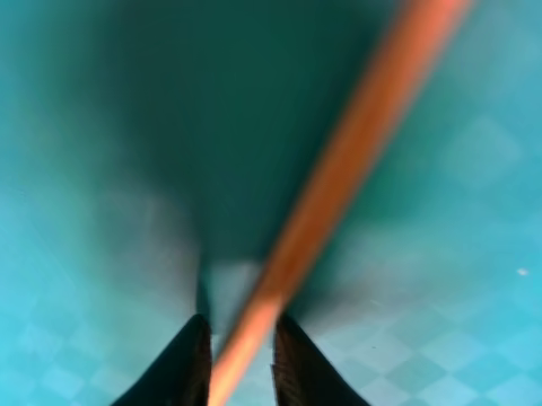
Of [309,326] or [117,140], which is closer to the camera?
[117,140]

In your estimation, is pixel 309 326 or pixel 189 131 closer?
pixel 189 131

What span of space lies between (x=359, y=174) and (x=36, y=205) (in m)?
0.074

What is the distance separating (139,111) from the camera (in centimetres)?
7.1

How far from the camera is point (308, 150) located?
0.074 m

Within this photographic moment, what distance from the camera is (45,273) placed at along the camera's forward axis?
0.300 ft

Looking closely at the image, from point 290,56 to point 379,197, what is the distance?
0.034 meters

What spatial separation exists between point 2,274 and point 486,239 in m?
0.120

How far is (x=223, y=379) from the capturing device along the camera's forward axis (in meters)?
0.105

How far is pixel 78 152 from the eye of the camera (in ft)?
0.249

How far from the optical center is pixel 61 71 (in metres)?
0.068

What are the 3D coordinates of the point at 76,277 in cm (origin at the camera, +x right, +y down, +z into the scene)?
(-5.1, 2.0, 9.2)

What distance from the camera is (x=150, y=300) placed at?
0.308ft

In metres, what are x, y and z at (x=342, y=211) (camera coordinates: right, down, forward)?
(0.015, 0.002, 0.081)

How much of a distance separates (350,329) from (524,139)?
58mm

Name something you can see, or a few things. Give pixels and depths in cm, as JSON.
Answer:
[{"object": "wooden stick", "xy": [334, 192], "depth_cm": 7.8}]

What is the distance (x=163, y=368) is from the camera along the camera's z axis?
65 mm
